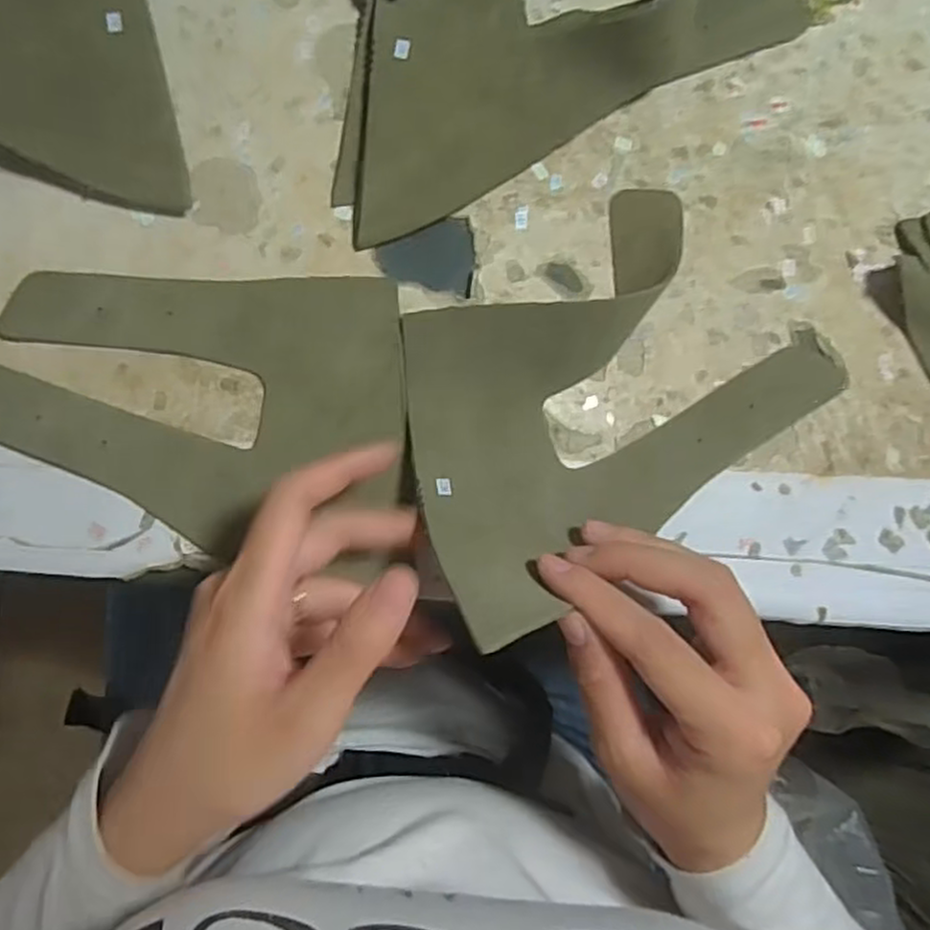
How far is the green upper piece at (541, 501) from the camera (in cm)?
27.6
